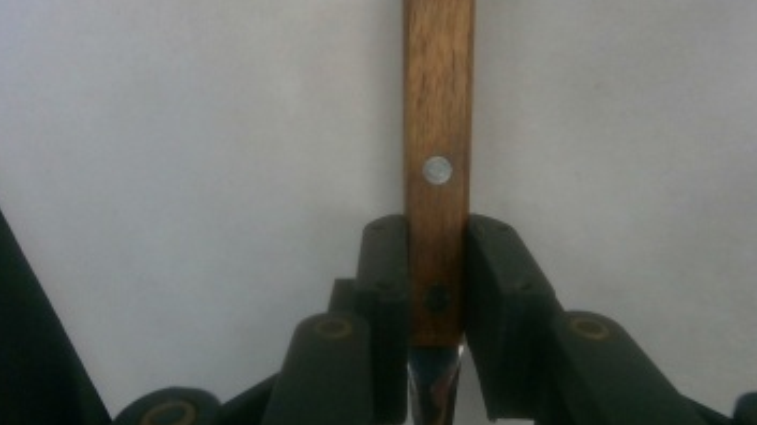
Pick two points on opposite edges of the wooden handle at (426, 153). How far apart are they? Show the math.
Actual span ≈ 1.1 cm
Edges: (405, 153), (467, 154)
Span in the image = √((467 - 405)² + (154 - 153)²) = 62 px
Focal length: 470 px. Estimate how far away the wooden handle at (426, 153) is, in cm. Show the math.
Distance from the camera = focal length × actual span / span in the image = 470 × 1.1 / 62 = 8.3 cm
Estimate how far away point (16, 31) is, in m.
0.127
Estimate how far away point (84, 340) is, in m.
0.124
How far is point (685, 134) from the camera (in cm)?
11.9
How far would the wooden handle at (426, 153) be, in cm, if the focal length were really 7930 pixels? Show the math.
Distance from the camera = focal length × actual span / span in the image = 7930 × 1.1 / 62 = 140.7 cm
